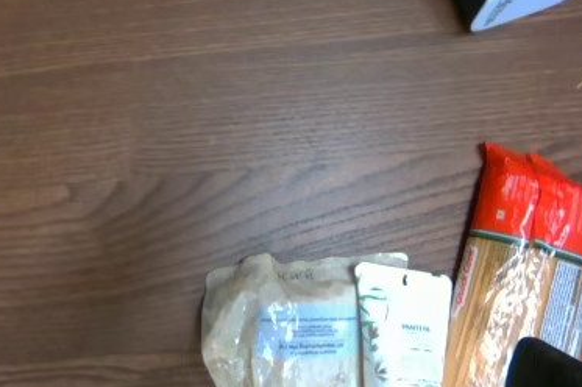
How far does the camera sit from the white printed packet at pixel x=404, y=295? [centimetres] 33.7 cm
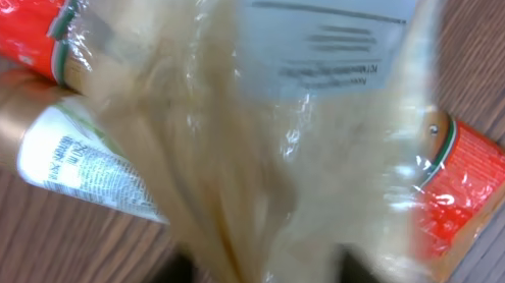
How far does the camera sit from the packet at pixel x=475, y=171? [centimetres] 18.0 cm
